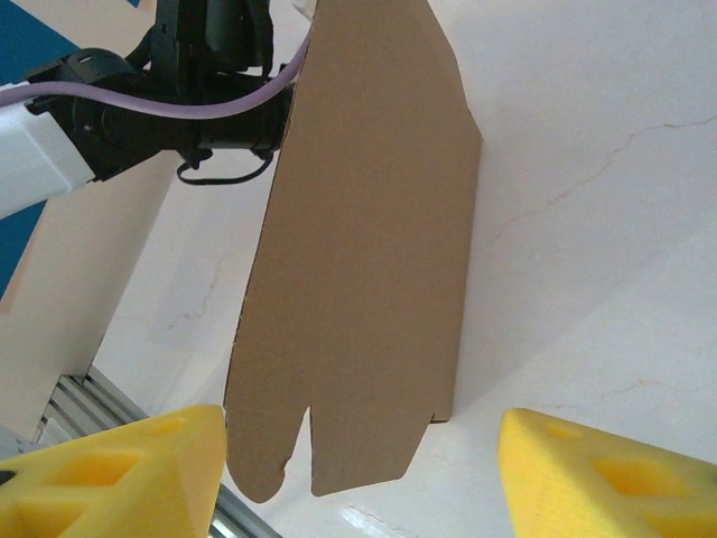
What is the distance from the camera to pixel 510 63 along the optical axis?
45.7 centimetres

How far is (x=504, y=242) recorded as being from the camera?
15.88 inches

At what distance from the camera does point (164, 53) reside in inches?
11.46

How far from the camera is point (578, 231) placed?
1.221ft

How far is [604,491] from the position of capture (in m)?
0.060

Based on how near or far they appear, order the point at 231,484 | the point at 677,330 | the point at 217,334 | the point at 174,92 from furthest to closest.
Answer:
the point at 217,334
the point at 231,484
the point at 677,330
the point at 174,92

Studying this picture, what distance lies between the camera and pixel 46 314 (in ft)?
2.274

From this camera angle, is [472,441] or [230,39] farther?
[472,441]

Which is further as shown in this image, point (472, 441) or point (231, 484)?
point (231, 484)

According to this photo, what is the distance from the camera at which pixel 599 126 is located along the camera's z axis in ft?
1.276

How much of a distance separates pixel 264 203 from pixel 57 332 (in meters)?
0.428

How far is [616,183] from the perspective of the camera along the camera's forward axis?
0.368m

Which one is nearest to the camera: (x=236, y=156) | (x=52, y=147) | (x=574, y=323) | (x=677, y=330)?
(x=52, y=147)

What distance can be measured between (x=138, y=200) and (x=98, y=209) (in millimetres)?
70

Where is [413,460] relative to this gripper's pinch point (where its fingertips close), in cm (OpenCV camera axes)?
(4.9, 13.5, 29.3)

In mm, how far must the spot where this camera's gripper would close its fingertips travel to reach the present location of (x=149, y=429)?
42

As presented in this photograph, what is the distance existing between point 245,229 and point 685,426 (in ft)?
1.659

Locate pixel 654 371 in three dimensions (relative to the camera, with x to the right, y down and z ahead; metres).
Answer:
(0.216, 0.074, 0.315)

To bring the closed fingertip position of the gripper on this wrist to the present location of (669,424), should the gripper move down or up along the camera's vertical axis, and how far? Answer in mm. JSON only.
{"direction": "down", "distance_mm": 74}

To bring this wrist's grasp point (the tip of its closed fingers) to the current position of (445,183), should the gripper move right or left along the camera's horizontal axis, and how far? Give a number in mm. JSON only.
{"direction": "right", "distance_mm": 70}

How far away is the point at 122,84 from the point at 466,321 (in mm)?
320

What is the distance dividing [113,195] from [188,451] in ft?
2.548

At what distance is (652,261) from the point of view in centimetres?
33.7

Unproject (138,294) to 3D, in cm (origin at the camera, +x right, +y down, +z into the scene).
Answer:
(-34.1, 3.9, 68.6)

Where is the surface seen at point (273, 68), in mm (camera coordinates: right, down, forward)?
(-127, -308, 675)

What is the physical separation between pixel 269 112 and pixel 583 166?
27.4cm

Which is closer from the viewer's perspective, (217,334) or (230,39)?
(230,39)
